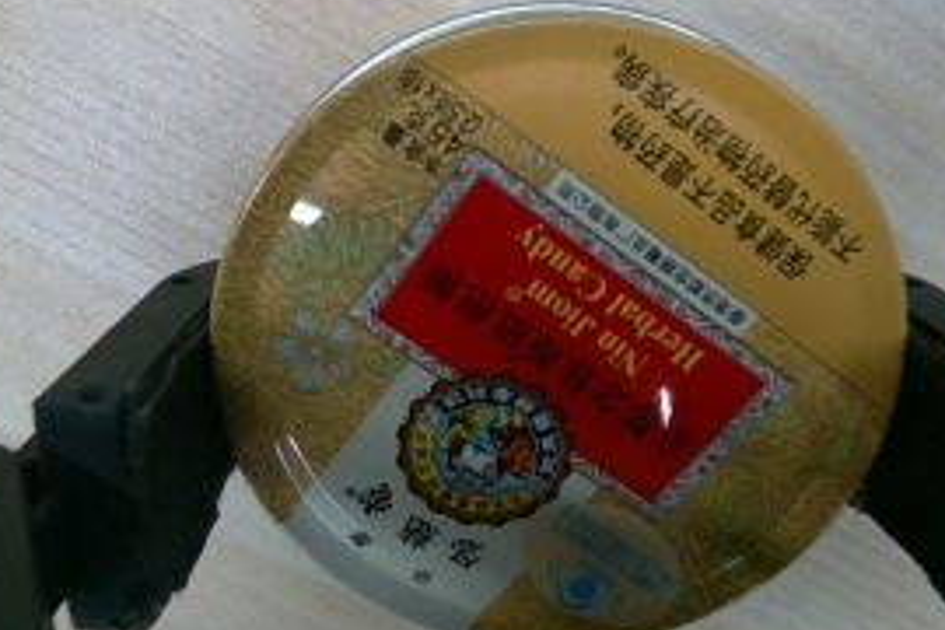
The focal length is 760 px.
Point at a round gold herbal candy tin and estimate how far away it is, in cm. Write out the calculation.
Location: (561, 288)
Opposite edges: (264, 181), (859, 478)
Span in pixels = √((859 - 264)² + (478 - 181)²) = 665 px
Real span ≈ 6.0 cm
Depth = focal length · real span / span in pixels = 760 · 6.0 / 665 = 6.9 cm
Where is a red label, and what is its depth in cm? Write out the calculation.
Location: (509, 302)
Opposite edges: (429, 245), (706, 446)
Span in pixels = √((706 - 429)² + (446 - 245)²) = 342 px
Real span ≈ 3.1 cm
Depth = focal length · real span / span in pixels = 760 · 3.1 / 342 = 6.9 cm
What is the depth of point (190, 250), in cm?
9.8
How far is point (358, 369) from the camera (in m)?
0.07
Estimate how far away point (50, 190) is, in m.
0.10
